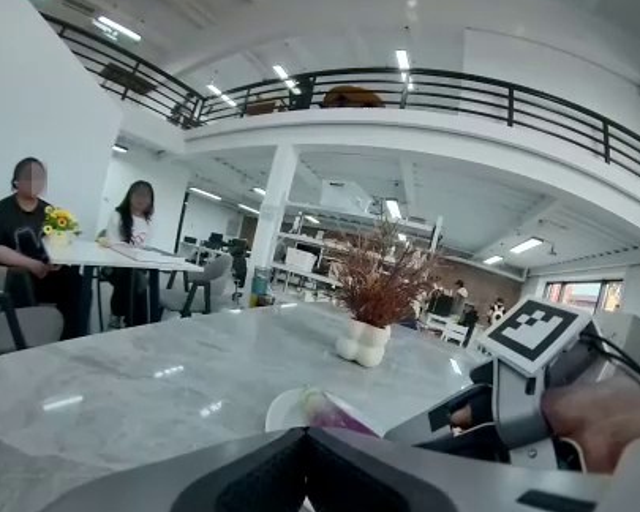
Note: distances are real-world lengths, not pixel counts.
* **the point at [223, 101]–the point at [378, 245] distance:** 5.13 m
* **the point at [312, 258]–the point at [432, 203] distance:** 2.84 m
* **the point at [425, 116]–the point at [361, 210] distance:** 1.28 m
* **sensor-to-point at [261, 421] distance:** 0.20 m
